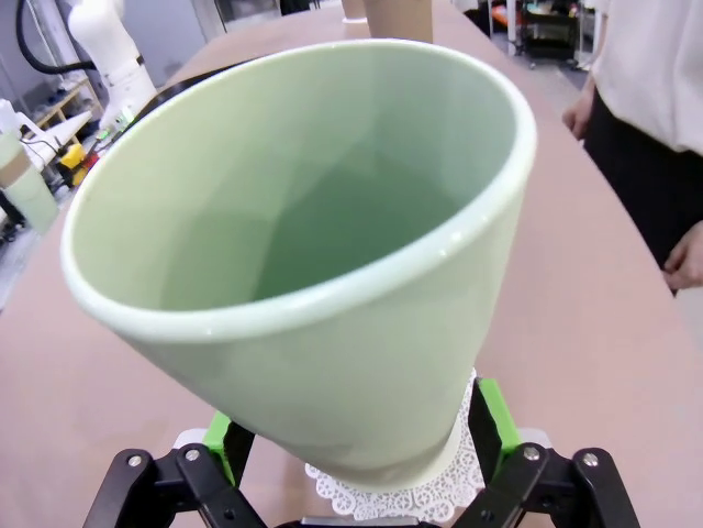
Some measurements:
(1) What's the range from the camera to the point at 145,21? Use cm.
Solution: The point at 145,21 sits about 315.1cm away.
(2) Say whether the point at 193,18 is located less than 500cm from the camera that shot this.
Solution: Yes.
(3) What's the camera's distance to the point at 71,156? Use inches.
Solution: I'd estimate 29.7in.
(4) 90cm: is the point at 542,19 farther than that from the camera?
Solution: Yes.
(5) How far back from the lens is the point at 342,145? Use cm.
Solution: Estimated at 11.2cm.
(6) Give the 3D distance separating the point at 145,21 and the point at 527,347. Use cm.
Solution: About 461.0cm, straight-line.
